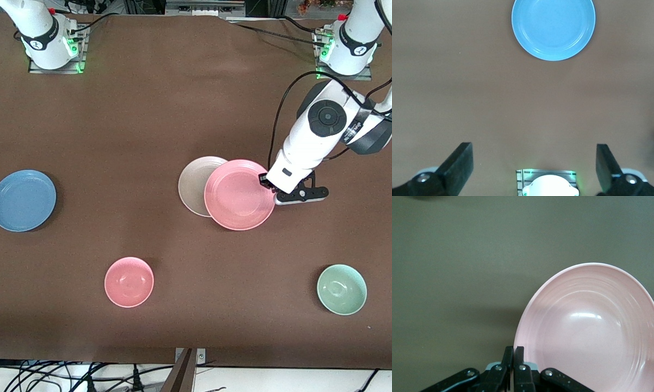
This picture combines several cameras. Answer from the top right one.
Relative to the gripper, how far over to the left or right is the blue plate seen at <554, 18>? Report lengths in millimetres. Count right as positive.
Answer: 24
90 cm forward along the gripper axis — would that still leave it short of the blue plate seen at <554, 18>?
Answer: No
